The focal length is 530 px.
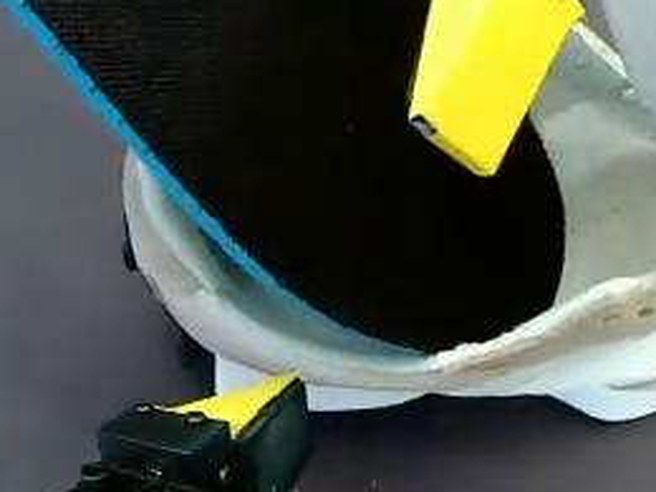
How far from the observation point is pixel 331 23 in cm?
9.0

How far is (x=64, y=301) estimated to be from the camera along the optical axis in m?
0.230

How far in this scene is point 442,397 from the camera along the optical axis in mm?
201

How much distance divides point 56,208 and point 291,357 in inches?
7.20

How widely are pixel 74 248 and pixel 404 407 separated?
0.552 feet

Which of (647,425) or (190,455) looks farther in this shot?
(647,425)

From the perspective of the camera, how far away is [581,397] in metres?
0.179

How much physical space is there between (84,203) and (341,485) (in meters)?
0.174

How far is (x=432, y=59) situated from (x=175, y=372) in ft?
0.573

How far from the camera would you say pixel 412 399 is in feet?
0.664

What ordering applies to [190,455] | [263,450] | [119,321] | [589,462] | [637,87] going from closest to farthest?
[190,455] < [263,450] < [637,87] < [589,462] < [119,321]

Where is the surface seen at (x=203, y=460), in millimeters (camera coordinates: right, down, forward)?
(-21, 32, 76)

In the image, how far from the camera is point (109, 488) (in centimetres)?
7.1

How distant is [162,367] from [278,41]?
6.66 inches

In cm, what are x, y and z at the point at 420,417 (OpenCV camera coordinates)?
(3.3, 6.8, 20.0)

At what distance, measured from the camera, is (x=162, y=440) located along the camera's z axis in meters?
0.078

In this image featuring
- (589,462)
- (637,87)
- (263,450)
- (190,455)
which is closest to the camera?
(190,455)

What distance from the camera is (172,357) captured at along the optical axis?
21.7 cm

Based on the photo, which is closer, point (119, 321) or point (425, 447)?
point (425, 447)

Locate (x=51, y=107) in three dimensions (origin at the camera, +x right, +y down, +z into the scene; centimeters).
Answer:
(-16.6, -7.1, 27.1)

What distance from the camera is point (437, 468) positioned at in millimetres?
192

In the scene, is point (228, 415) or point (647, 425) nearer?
point (228, 415)

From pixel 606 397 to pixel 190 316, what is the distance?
15.0 cm
